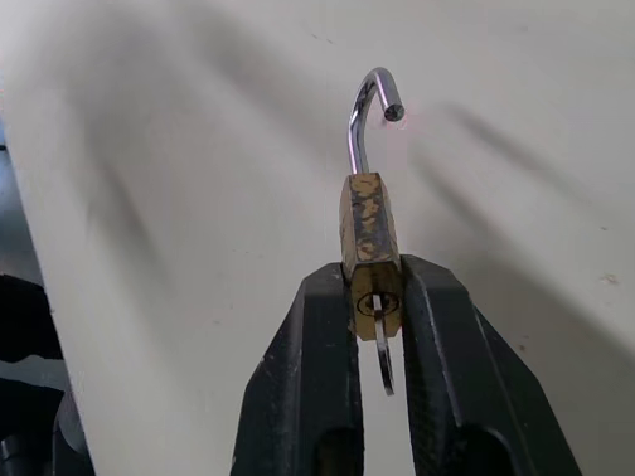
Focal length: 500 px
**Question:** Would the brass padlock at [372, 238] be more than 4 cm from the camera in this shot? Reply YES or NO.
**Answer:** YES.

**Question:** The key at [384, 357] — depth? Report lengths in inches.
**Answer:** The depth is 4.0 in.

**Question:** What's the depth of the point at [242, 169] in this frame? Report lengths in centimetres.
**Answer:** About 18.1 cm.

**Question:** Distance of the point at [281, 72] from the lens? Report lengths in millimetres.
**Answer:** 180 mm.

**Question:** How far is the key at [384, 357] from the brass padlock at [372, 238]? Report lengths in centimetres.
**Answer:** 2.6 cm

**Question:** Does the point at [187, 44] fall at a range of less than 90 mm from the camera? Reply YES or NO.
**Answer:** NO.

